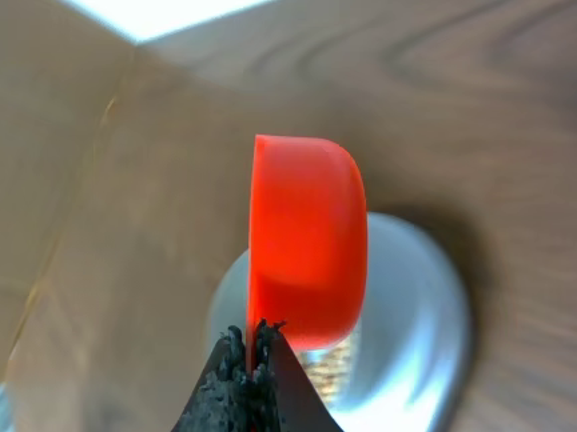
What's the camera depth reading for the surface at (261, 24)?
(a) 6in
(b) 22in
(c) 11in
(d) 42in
b
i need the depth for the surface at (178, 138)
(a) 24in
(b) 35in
a
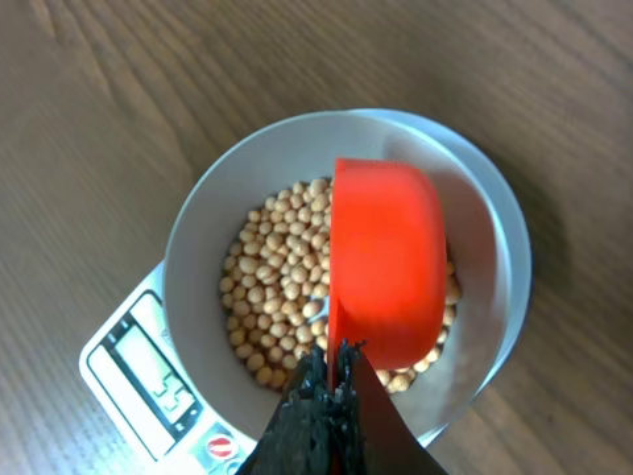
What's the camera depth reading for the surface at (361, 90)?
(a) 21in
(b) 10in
b
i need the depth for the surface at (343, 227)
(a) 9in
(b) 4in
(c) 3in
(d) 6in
b
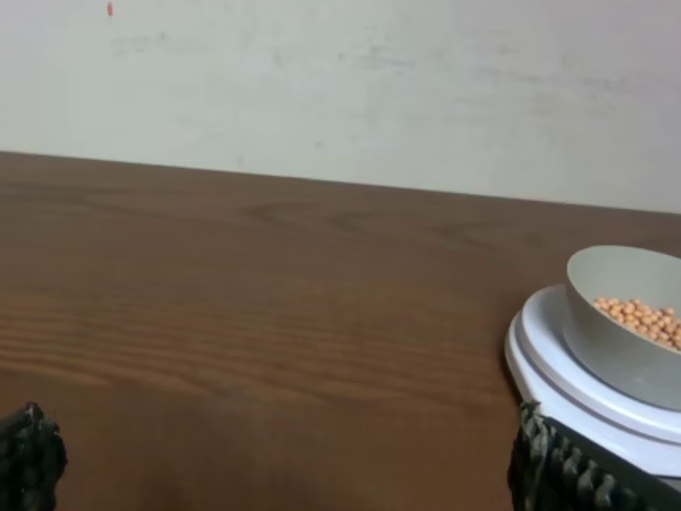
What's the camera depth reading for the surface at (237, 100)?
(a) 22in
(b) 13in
a
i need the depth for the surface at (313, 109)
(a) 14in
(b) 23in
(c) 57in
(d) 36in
b
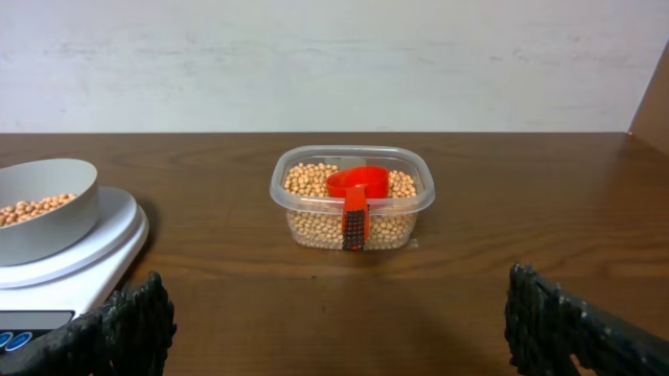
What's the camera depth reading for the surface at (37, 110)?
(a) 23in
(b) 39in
a
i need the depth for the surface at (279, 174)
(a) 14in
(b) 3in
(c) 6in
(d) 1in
a
